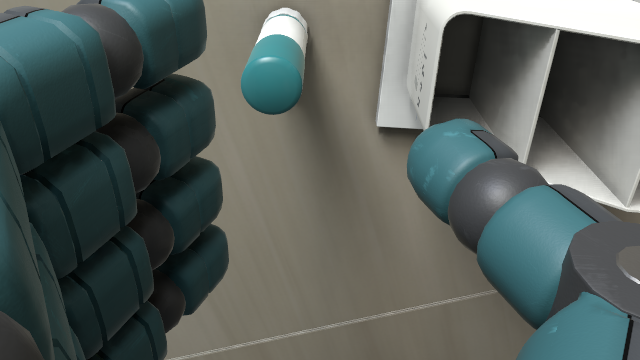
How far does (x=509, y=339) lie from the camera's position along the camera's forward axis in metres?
0.41

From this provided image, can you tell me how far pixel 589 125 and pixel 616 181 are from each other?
3.3 cm

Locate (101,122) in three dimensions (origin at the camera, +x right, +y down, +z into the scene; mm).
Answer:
(-48, -13, 119)

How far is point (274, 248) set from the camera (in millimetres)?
371

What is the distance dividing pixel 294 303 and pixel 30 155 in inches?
12.16

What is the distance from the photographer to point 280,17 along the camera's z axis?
0.895ft

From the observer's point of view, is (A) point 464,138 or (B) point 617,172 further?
(B) point 617,172

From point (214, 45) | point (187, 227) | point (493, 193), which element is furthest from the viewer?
point (214, 45)

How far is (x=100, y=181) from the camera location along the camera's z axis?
123 mm

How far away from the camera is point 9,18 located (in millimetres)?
108

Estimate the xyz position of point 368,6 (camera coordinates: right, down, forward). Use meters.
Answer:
(0.026, -0.094, 0.293)

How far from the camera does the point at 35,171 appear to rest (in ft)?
0.37

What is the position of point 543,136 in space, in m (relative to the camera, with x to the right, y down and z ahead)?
(0.109, -0.021, 0.262)

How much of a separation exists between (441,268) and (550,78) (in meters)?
0.16

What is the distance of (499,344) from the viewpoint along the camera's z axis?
41.3 cm

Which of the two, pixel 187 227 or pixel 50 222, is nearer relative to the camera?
pixel 50 222

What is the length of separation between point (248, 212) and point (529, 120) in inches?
7.75

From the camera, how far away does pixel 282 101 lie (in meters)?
0.22

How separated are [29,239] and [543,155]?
8.66 inches

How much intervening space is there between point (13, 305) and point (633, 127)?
0.21 m

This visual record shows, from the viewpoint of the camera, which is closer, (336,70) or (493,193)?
(493,193)

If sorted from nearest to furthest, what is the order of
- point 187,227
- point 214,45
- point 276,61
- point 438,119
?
point 187,227 < point 276,61 < point 438,119 < point 214,45

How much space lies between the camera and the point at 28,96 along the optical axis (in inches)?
3.93
